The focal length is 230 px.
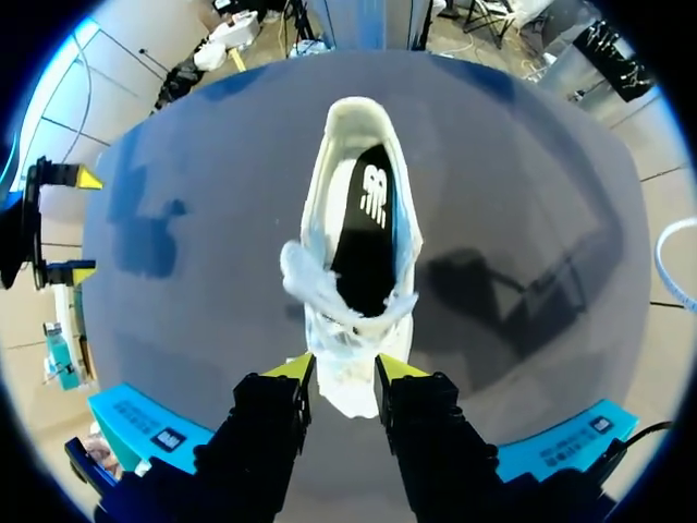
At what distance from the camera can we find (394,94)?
0.247 metres

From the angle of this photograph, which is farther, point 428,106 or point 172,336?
point 172,336

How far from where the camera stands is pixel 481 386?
22.9 cm

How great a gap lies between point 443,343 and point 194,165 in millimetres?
433

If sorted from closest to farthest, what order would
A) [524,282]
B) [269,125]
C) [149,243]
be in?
[524,282] → [269,125] → [149,243]

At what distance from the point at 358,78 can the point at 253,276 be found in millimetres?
313

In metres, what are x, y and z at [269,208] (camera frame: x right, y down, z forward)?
(-0.094, -0.071, 0.263)

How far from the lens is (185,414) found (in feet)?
0.914

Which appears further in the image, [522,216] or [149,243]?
[149,243]

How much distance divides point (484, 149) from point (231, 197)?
0.340m

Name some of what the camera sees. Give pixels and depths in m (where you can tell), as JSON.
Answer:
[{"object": "crumpled tongue", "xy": [322, 295]}, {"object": "dark insole", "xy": [366, 234], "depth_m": 0.211}]

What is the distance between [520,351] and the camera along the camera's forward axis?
0.224m

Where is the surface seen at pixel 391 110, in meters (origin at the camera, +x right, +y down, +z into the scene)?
(0.058, -0.204, 0.247)

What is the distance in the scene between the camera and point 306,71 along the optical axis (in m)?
0.261

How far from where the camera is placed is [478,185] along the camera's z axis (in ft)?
0.770

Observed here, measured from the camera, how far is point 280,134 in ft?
0.864

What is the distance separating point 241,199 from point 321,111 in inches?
6.28

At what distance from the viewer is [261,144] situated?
0.266 m
